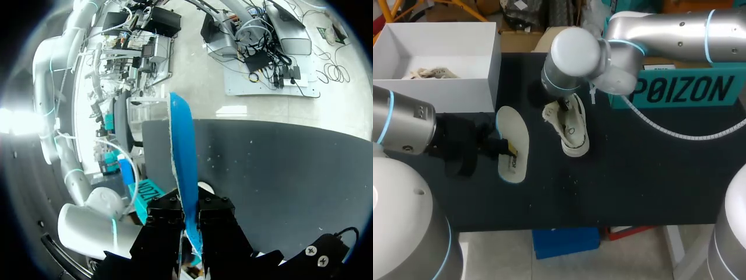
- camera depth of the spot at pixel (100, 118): 117.3 centimeters
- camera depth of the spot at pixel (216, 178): 34.0 centimeters
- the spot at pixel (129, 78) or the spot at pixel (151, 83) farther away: The spot at pixel (129, 78)
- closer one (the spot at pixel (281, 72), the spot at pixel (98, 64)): The spot at pixel (281, 72)
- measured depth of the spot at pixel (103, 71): 239.1 centimeters
